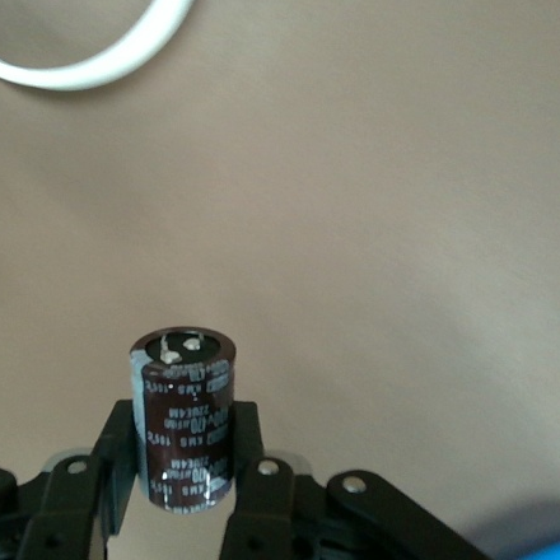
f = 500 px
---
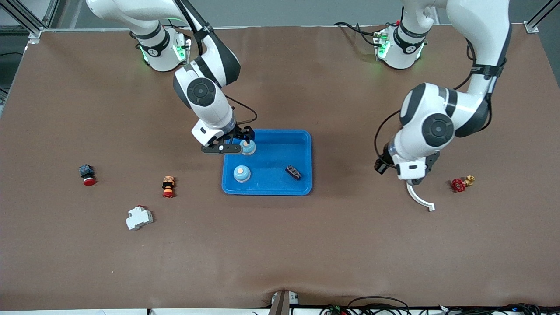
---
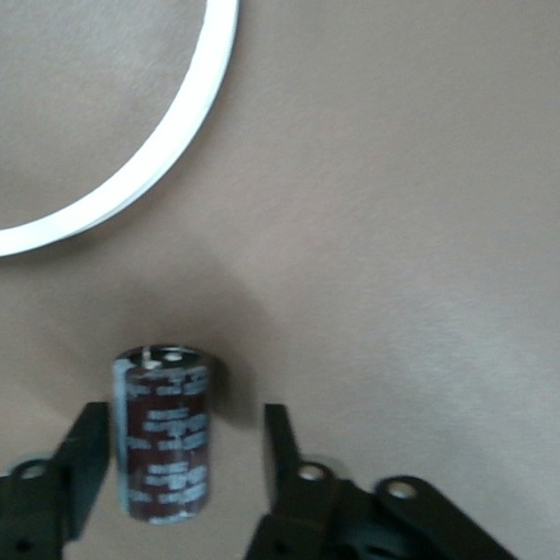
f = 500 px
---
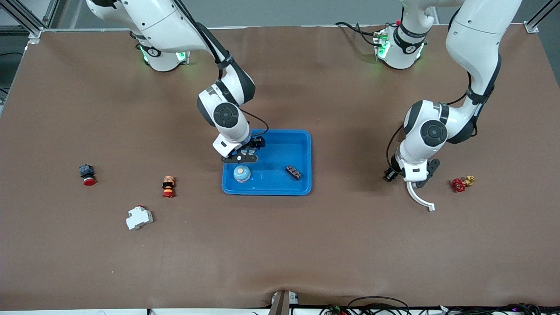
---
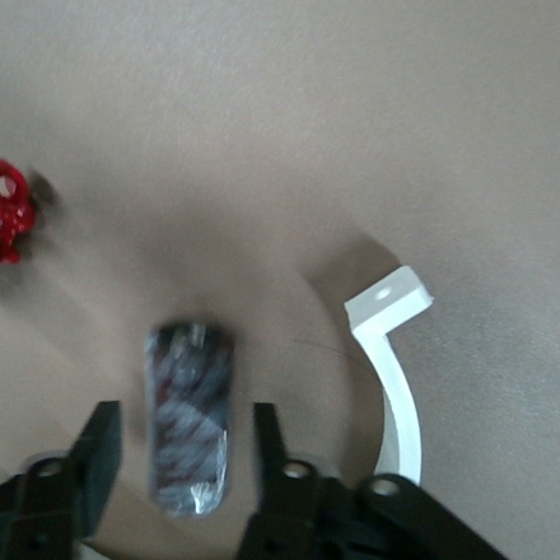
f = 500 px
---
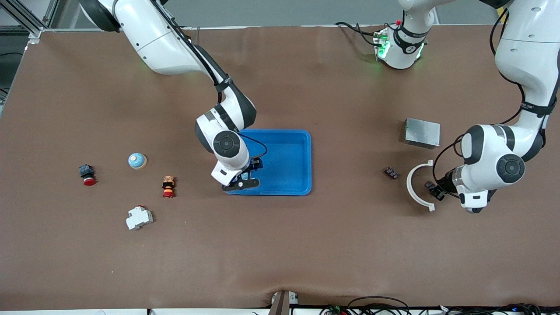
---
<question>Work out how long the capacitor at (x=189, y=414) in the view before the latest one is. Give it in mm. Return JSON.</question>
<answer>{"answer_mm": 69}</answer>
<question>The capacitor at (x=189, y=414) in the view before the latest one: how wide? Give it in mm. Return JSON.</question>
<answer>{"answer_mm": 29}</answer>
